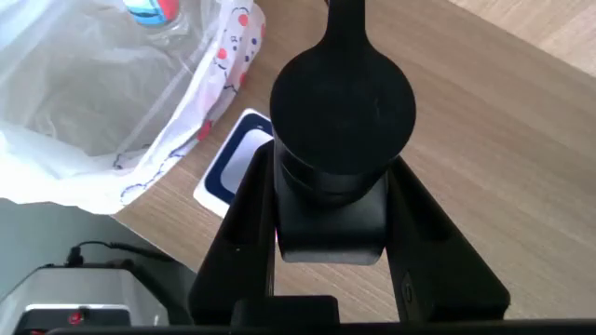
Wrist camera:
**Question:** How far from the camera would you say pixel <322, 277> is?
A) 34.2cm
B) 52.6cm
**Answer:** A) 34.2cm

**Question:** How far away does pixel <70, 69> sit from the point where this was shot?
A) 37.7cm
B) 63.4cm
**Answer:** A) 37.7cm

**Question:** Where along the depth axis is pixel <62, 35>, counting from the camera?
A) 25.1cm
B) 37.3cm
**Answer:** B) 37.3cm

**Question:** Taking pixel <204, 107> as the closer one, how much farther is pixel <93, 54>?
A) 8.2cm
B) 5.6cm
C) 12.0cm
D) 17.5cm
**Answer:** B) 5.6cm

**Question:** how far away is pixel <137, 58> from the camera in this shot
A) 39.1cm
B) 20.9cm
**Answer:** A) 39.1cm

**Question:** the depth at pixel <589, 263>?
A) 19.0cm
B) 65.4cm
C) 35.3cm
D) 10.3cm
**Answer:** C) 35.3cm

